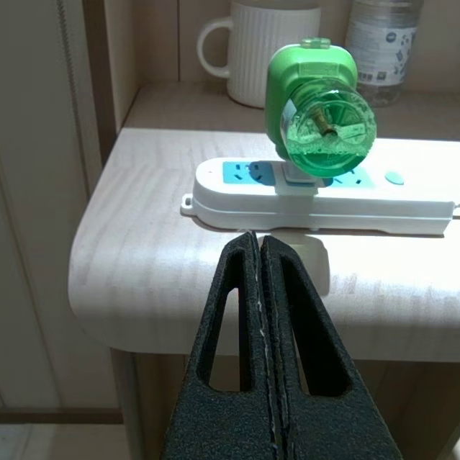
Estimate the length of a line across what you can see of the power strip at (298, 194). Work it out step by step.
Actual size ~ 16.1 cm
Edges: (192, 192), (451, 199)
Apparent size = sqrt((451 - 192)**2 + (199 - 192)**2) = 259 px
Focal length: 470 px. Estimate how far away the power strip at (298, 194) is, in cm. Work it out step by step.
Distance = focal length * actual size / apparent size = 470 * 16.1 / 259 = 29.2 cm
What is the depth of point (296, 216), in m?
0.297
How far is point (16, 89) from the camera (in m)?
0.575
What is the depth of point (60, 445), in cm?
95.1
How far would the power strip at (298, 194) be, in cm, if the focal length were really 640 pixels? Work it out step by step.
Distance = focal length * actual size / apparent size = 640 * 16.1 / 259 = 39.8 cm
